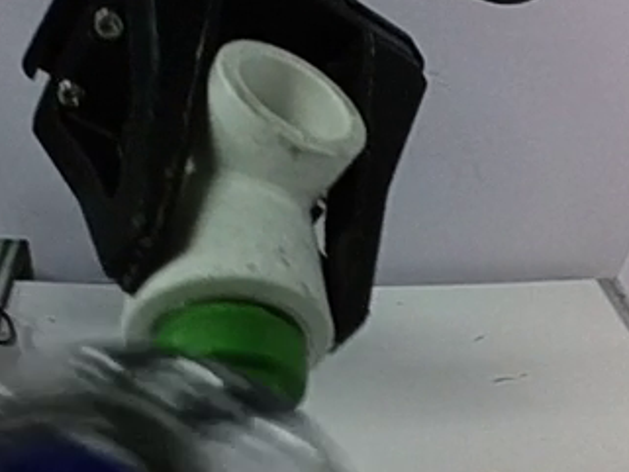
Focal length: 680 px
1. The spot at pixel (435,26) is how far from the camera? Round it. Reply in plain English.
The range from the camera to the spot at pixel (435,26) is 0.62 metres.
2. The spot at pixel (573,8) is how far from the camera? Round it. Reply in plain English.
The range from the camera to the spot at pixel (573,8) is 0.63 metres.
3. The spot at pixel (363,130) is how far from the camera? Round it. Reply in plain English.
The range from the camera to the spot at pixel (363,130) is 0.14 metres.
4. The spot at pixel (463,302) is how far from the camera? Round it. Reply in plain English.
The range from the camera to the spot at pixel (463,302) is 0.77 metres.
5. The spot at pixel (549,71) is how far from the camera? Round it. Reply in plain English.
The range from the camera to the spot at pixel (549,71) is 0.66 metres.
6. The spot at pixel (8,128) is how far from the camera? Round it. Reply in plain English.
The range from the camera to the spot at pixel (8,128) is 0.63 metres.
